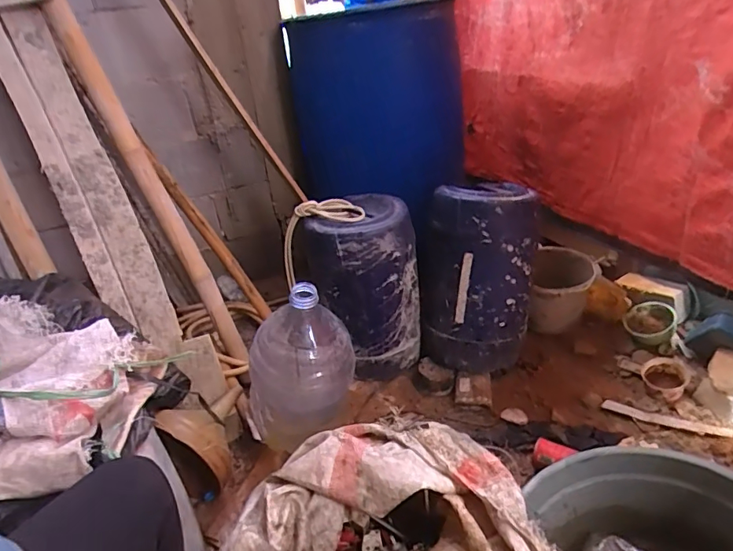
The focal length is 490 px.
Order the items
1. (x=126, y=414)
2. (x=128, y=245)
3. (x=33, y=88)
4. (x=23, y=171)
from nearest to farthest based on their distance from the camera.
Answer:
(x=126, y=414) → (x=33, y=88) → (x=128, y=245) → (x=23, y=171)

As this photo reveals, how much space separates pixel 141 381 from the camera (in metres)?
0.96

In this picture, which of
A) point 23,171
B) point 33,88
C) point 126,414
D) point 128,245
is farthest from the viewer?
point 23,171

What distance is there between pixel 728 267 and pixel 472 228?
2.266 ft

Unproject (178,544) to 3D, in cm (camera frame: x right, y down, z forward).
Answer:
(-24.9, 35.7, 64.7)

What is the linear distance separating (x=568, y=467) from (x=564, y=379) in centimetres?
56.2

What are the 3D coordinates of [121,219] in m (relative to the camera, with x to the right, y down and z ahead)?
(-0.647, -0.149, 1.286)

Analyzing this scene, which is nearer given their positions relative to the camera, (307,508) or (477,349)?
(307,508)

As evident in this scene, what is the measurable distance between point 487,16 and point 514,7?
133mm

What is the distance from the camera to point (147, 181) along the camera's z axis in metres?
1.30

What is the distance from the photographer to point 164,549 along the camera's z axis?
0.64m

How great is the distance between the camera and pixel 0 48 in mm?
1052

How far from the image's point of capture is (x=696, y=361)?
1.39m

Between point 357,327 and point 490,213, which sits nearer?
point 490,213

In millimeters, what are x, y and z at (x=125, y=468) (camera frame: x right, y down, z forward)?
(-340, 273, 687)

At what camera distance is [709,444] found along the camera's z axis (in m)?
1.14

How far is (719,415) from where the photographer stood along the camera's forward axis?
121.1cm

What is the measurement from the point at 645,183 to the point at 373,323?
91.3 cm

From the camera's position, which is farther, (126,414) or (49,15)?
(49,15)

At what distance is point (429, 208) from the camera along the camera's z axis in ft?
4.36

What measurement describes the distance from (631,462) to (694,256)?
75.2 cm

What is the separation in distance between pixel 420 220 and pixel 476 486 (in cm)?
72.4

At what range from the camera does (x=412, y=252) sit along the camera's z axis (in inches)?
53.57
